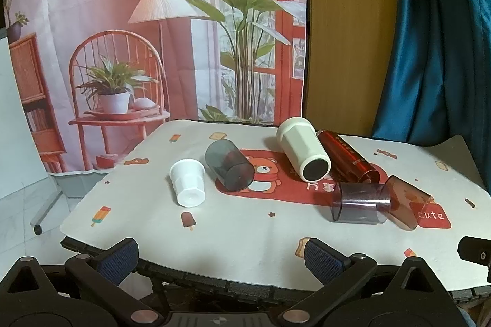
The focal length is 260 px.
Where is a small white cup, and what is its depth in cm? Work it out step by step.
Position in the image: (187, 182)
Edges: (186, 159), (187, 208)
Size in pixels = sqrt((187 - 186)^2 + (208 - 159)^2) = 49 px
Actual size ≈ 8.7 cm
Depth = focal length * actual size / size in pixels = 260 * 8.7 / 49 = 46.2 cm
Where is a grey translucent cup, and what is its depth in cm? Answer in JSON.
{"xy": [228, 164], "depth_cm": 46.0}
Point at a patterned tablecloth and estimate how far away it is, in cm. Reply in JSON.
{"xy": [242, 238], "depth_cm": 39.1}
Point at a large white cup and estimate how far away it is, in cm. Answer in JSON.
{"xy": [303, 147], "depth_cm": 48.1}
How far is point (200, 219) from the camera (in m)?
0.429
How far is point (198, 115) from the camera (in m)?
0.958
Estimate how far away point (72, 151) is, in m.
1.079
